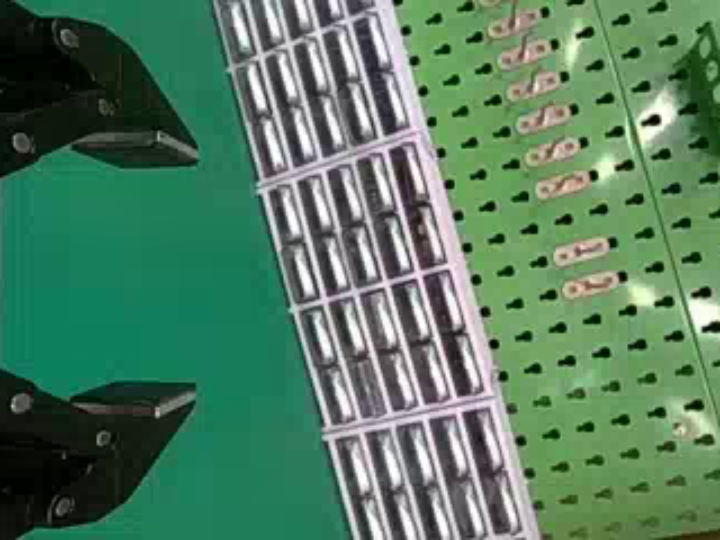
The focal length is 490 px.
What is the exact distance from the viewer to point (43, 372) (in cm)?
31.8

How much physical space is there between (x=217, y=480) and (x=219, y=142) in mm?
375

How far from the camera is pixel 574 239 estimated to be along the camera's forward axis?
0.67 metres

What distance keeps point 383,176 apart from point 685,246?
1.393 feet

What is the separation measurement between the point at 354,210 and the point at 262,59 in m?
0.23

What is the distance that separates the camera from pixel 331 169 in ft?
2.02

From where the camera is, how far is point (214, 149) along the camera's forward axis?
0.58 meters

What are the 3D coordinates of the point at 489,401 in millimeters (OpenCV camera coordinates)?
(154, 156, 562)

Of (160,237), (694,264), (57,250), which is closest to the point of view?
(57,250)

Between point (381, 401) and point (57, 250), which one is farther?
point (381, 401)

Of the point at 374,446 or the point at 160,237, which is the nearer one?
the point at 160,237

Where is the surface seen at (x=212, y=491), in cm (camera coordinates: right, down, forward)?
(-12.4, 18.8, 42.0)

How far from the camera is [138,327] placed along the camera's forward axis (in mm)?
401

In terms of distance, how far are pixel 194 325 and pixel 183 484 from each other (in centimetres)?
13.8

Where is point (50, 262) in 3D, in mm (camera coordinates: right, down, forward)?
(-209, -5, 348)

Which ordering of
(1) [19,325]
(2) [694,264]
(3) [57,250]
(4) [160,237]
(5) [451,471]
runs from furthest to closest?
(2) [694,264] → (5) [451,471] → (4) [160,237] → (3) [57,250] → (1) [19,325]

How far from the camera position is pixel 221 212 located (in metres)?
0.56

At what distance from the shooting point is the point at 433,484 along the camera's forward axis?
0.58m

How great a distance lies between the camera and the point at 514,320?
2.287ft

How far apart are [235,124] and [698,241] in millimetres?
638

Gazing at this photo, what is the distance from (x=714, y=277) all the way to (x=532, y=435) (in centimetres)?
33.5

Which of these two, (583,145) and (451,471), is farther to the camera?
(583,145)

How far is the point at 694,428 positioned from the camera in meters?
0.62
